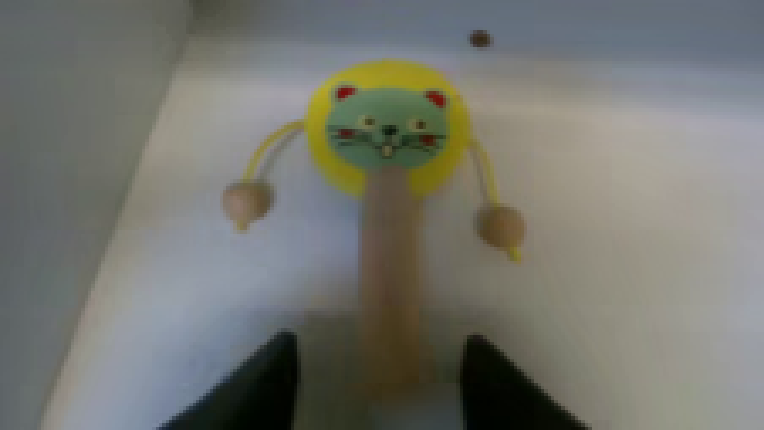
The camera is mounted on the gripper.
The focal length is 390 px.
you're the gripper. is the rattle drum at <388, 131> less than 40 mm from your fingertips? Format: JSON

{"answer": false}

